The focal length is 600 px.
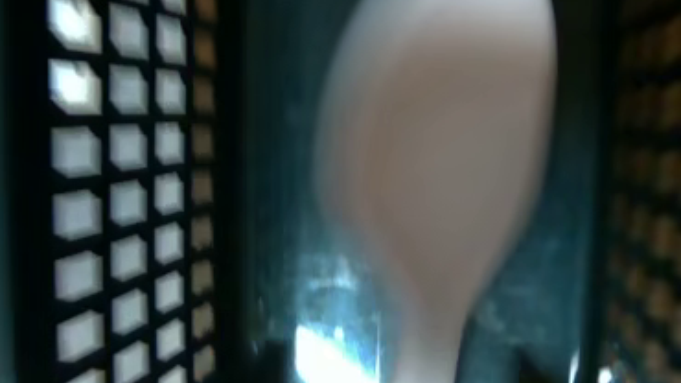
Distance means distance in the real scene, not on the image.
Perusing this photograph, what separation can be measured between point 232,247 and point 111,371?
2.01 inches

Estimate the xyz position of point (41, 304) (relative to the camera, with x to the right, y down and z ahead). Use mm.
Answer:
(-54, 20, 114)

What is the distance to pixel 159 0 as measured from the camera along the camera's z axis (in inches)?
5.58

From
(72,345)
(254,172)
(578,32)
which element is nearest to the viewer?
(72,345)

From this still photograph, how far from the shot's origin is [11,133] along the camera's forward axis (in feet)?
0.350

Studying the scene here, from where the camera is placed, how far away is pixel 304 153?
0.551ft

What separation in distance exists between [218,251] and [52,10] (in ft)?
0.265

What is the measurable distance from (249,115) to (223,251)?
0.130 ft

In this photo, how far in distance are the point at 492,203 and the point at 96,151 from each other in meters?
0.096

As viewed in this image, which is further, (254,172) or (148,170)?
(254,172)

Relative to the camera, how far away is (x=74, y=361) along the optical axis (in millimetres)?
123

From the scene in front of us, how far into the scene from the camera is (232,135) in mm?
171

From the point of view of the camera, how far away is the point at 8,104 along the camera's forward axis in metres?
0.106

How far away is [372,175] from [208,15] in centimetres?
6.1

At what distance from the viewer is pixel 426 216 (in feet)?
0.530

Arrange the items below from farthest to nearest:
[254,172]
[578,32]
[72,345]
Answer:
[254,172], [578,32], [72,345]

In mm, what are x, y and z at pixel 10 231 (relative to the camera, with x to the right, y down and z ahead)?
(-57, 7, 109)

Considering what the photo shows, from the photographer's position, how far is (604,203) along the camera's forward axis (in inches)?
5.93

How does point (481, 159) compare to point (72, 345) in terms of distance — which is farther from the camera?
point (481, 159)

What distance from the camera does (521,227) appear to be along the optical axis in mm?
159

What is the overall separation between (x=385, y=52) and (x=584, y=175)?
0.062m

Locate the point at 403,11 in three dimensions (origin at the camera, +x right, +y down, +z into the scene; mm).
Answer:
(17, -48, 156)
